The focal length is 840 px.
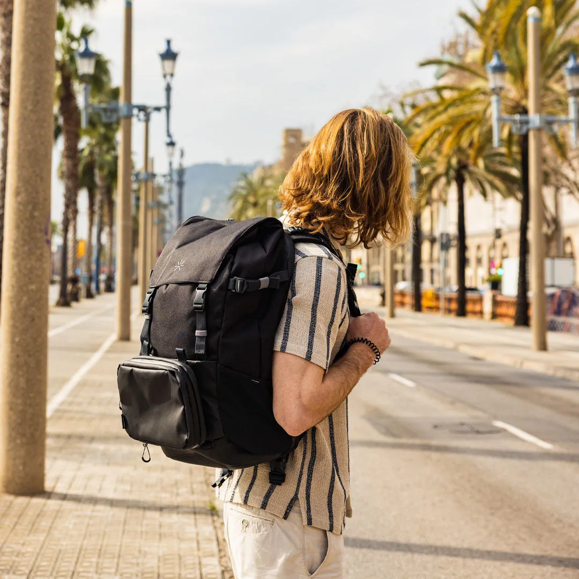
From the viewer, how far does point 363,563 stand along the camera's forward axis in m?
4.89

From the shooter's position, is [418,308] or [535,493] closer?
[535,493]

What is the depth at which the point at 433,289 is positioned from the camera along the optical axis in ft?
154

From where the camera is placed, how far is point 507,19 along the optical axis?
66.5 ft

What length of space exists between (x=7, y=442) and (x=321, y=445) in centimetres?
378

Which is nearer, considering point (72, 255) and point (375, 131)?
point (375, 131)

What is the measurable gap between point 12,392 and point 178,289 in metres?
3.71

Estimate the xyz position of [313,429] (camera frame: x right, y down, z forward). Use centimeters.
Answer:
(6, 36, 213)

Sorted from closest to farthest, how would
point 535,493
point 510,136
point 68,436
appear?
point 535,493 → point 68,436 → point 510,136

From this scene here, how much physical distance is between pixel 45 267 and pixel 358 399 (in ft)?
22.9

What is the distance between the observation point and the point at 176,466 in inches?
268

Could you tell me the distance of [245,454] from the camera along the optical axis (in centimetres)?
197

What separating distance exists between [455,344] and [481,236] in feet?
198

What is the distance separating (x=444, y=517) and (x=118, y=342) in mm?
14038

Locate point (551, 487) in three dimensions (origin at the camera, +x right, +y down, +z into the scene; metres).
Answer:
(2.10, 1.59, 6.73)

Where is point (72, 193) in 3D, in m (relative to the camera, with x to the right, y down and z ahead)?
(-10.16, -4.47, 39.25)

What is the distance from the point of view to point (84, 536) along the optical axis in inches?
186

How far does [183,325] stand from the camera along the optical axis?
197 cm

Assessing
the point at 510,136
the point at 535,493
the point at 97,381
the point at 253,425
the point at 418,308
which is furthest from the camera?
the point at 418,308

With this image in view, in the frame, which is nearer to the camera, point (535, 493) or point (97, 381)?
point (535, 493)

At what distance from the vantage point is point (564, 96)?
23.2 metres

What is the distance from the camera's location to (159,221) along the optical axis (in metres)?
75.4

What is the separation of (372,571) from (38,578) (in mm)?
1842
